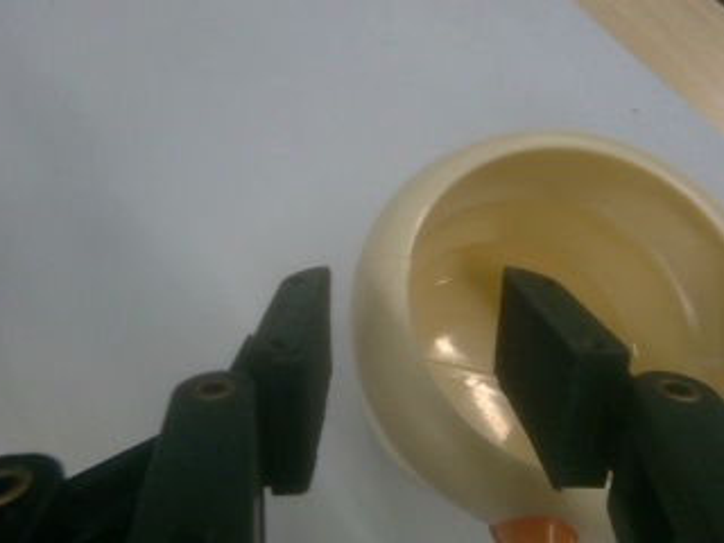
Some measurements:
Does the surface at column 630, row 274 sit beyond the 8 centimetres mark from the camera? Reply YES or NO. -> YES
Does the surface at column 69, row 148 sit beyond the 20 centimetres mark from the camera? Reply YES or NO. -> YES
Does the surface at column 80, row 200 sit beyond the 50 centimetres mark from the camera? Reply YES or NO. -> NO
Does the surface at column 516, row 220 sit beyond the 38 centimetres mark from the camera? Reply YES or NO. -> NO
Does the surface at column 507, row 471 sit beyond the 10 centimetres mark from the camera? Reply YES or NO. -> NO
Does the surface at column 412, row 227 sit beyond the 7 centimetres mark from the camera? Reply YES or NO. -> YES
